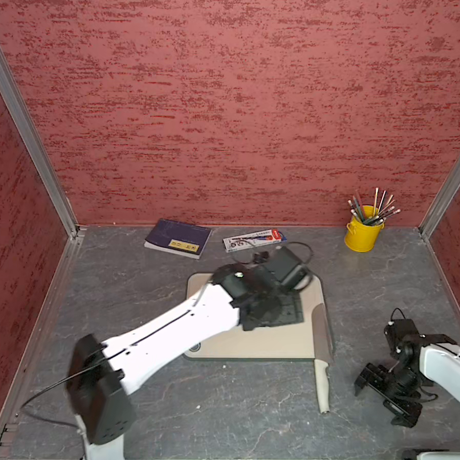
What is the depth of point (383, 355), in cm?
95.0
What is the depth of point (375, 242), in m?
1.17
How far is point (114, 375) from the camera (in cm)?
44.3
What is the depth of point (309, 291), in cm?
106.8
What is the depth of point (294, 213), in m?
1.23
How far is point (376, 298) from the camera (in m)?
1.06
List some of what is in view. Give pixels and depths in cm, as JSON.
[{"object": "dark purple book", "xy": [181, 239], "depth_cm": 118.4}, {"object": "yellow pen bucket", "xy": [362, 238], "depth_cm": 112.9}, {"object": "pens in bucket", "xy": [384, 206], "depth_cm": 110.6}]
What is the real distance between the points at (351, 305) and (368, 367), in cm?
23.9
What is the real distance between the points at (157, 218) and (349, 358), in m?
0.74
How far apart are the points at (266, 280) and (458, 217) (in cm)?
82.2
